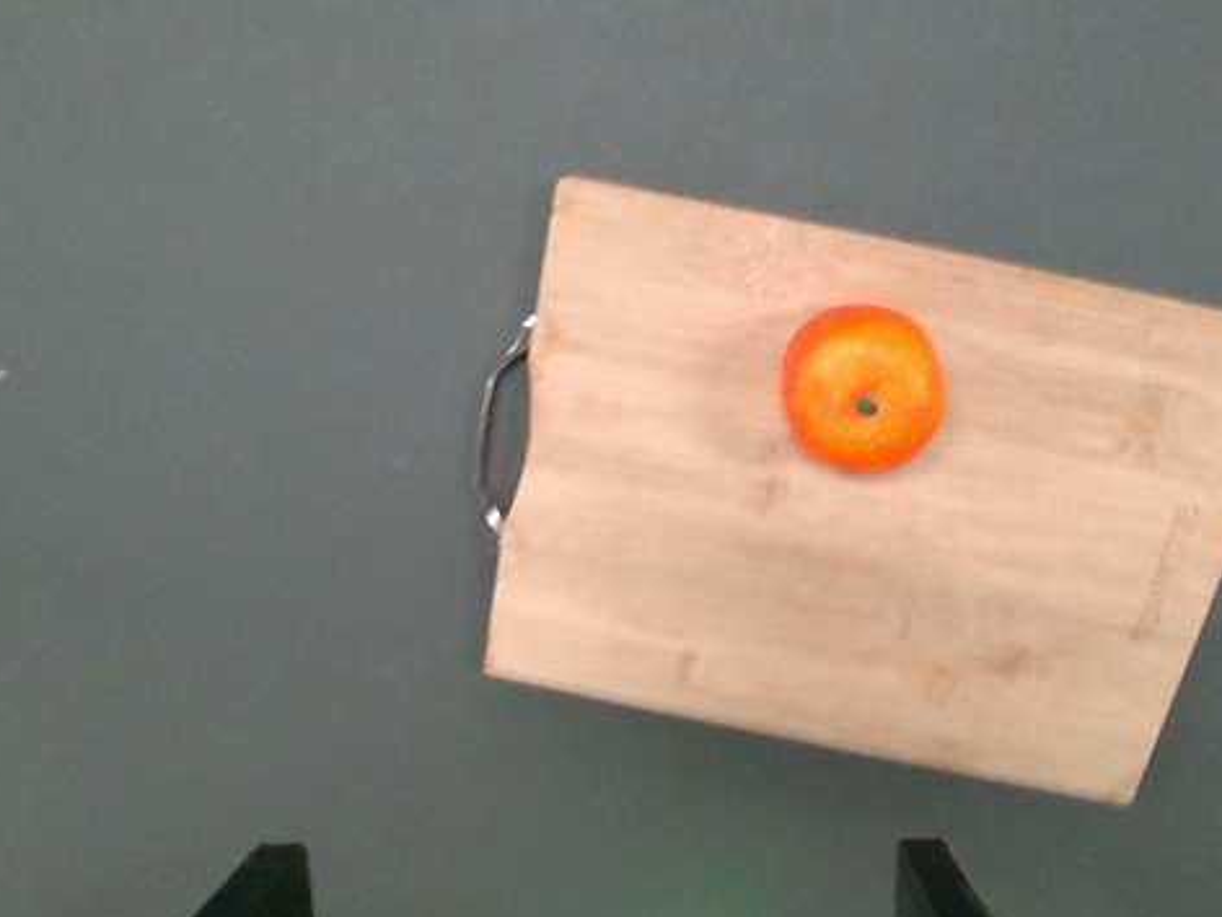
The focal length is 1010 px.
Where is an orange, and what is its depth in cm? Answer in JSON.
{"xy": [860, 366], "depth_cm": 38.9}
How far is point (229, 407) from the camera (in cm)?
47.8
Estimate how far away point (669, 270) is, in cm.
43.5
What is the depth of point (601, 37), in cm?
42.0
